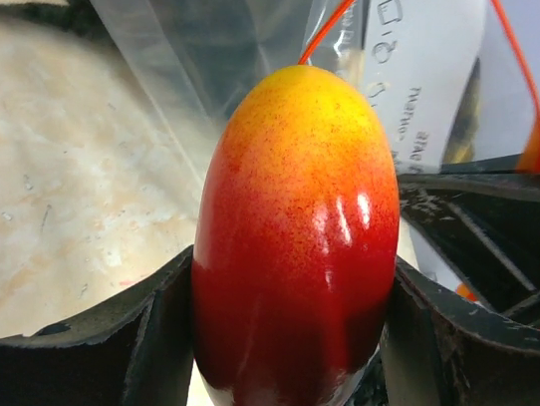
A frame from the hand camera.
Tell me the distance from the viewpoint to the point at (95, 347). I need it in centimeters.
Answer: 6.5 cm
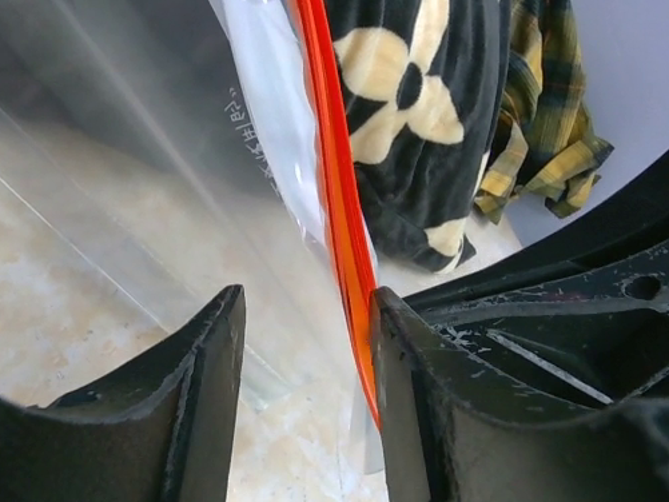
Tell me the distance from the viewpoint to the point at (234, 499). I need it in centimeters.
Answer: 32.3 cm
